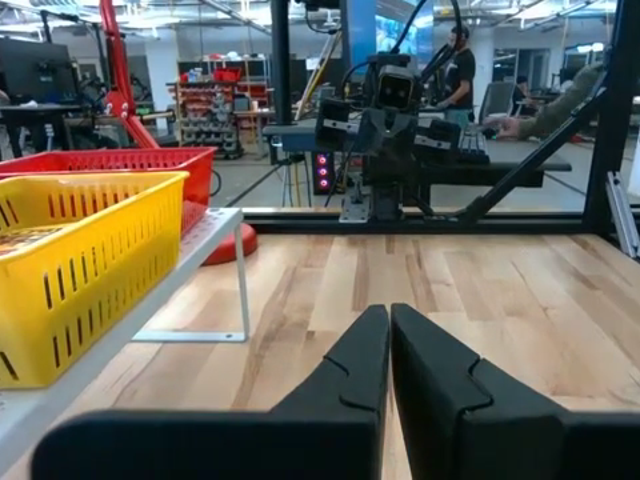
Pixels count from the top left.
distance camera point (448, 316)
About 473 mm

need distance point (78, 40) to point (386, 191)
About 4376 mm

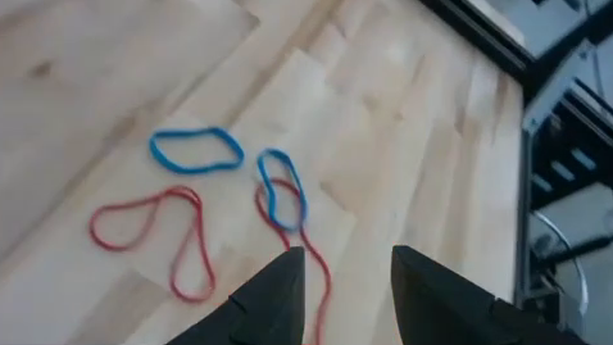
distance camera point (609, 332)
About 1856 mm

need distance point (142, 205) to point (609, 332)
About 2305 mm

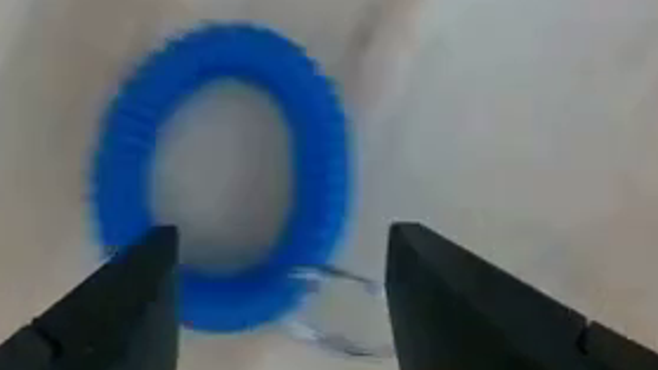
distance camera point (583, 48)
About 145 mm

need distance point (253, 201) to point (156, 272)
About 59 mm

